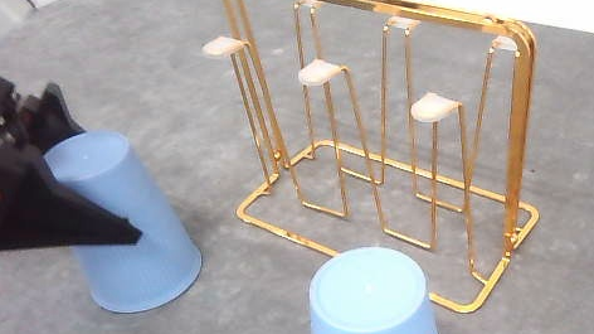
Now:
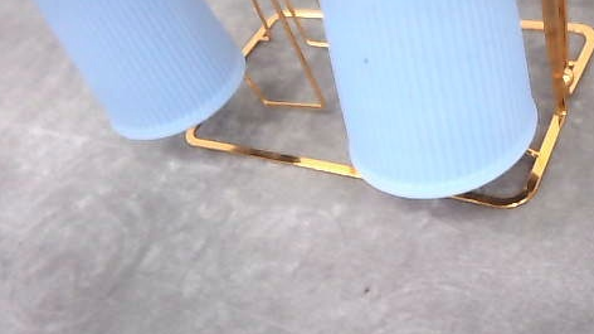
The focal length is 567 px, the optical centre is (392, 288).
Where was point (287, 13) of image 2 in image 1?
[331, 143]
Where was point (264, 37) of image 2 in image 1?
[308, 155]
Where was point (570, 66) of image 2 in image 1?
[517, 230]
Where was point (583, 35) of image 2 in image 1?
[530, 213]
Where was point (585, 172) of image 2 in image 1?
[515, 301]
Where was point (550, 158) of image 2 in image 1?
[494, 287]
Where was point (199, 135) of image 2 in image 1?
[247, 213]
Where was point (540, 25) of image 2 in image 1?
[502, 198]
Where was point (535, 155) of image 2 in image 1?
[484, 283]
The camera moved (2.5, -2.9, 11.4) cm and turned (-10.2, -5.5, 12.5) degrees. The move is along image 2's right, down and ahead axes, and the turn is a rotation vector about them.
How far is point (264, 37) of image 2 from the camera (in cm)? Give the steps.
In image 1: (308, 155)
Lens distortion: small
Without the rotation = (308, 155) rotated by (10.2, 5.5, -12.5) degrees = (320, 63)
Disparity in x = 320 − 264 = 56 px
Pixels from centre = 320 − 392 = -72 px
Depth = (focal length × move right − pixels from centre × move ahead) ÷ disparity = (567 × 2.5 − (-72) × 11.4) ÷ 56 = (1417.5 − (-820.8)) ÷ 56 = 2238.3 ÷ 56 = 40.0 cm
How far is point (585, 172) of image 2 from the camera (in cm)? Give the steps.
In image 1: (515, 301)
Lens distortion: small
Without the rotation = (515, 301) rotated by (10.2, 5.5, -12.5) degrees = (564, 165)
Disparity in x = 564 − 585 = -21 px
Pixels from centre = 564 − 392 = 172 px
Depth = (focal length × move right − pixels from centre × move ahead) ÷ disparity = (567 × 2.5 − 172 × 11.4) ÷ (-21) = (1417.5 − 1960.8) ÷ (-21) = -543.3 ÷ (-21) = 25.9 cm
